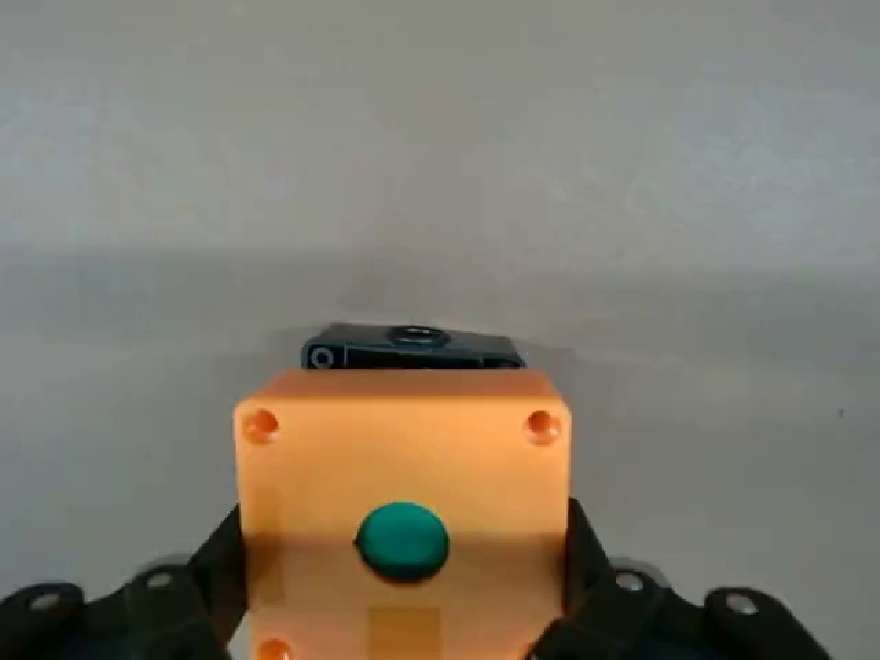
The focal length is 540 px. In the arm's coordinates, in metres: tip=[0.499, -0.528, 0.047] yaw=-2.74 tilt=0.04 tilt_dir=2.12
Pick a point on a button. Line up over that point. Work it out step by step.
Button: at (402, 541)
Where the gripper would land: (414, 510)
Gap right in the image ~ 0.000 m
Gap up in the image ~ 0.008 m (measured in the arm's xy plane; from this camera angle, the point appears below the landing spot)
Image right, in the arm's axes = (cos(yaw), sin(yaw)) = (cos(-2.74), sin(-2.74)) = (-0.920, -0.391)
Image up, in the arm's axes = (-sin(yaw), cos(yaw)) = (0.391, -0.920)
Move = gap right * image right + gap up * image up = 0.000 * (-0.920, -0.391) + 0.008 * (0.391, -0.920) = (0.003, -0.007) m
Target = tip + move = (0.499, -0.528) + (0.003, -0.007) = (0.502, -0.535) m
Distance to move = sqrt(0.003**2 + (-0.007)**2) = 0.008 m
Lined up to begin with (within 0.02 m)? 0.008 < 0.02, so yes
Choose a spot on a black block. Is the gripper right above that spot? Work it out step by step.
Black block: at (413, 347)
Where the gripper would land: (414, 510)
Gap right in the image ~ -0.001 m
Gap up in the image ~ 0.045 m
Image right, in the arm's axes = (cos(yaw), sin(yaw)) = (cos(-2.74), sin(-2.74)) = (-0.920, -0.391)
Image up, in the arm's axes = (-sin(yaw), cos(yaw)) = (0.391, -0.920)
Move = gap right * image right + gap up * image up = -0.001 * (-0.920, -0.391) + 0.045 * (0.391, -0.920) = (0.019, -0.041) m
Target = tip + move = (0.499, -0.528) + (0.019, -0.041) = (0.518, -0.569) m
Distance to move = sqrt(0.019**2 + (-0.041)**2) = 0.045 m
Lined up (within 0.02 m)? 0.045 >= 0.02, so no
